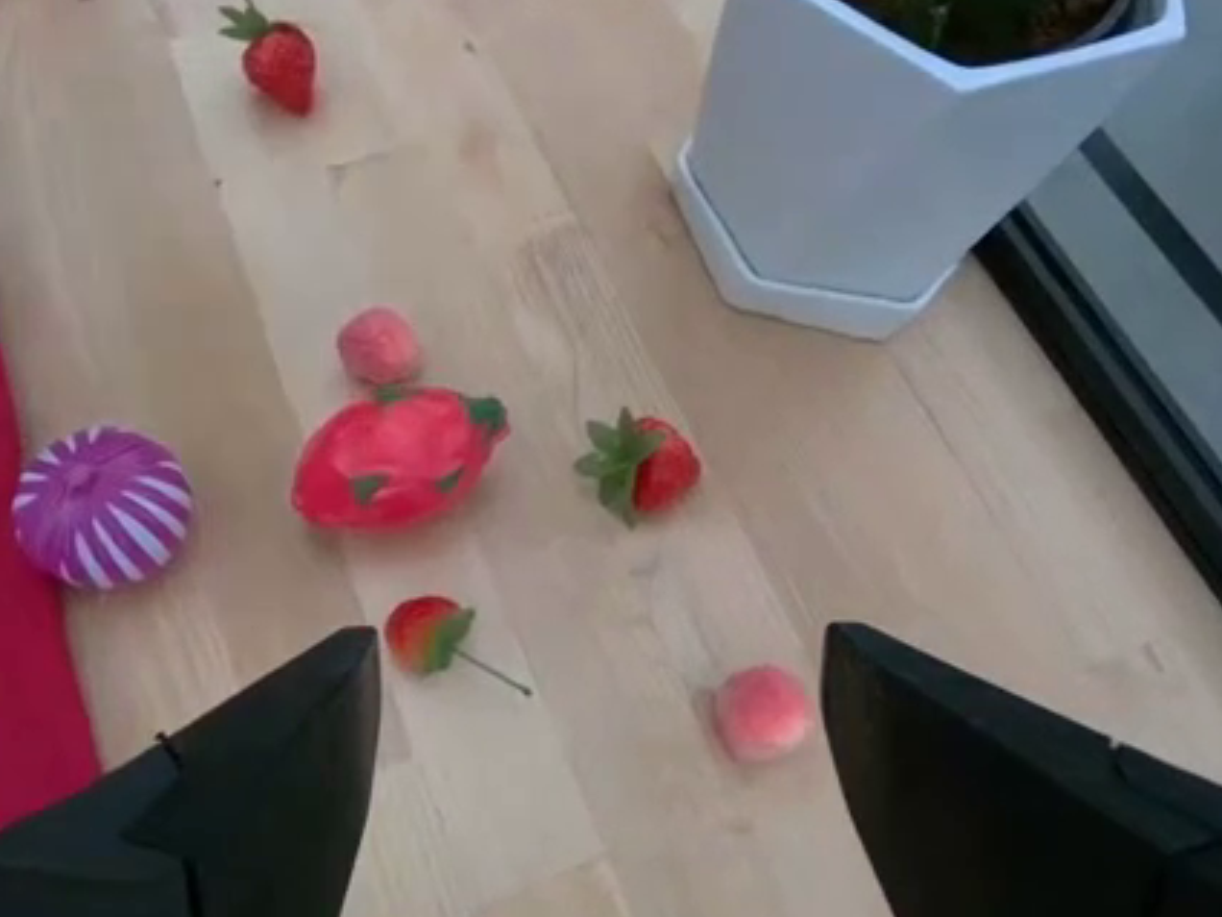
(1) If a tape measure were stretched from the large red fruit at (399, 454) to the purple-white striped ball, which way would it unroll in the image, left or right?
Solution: left
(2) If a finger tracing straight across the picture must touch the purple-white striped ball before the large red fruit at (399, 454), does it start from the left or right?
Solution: left
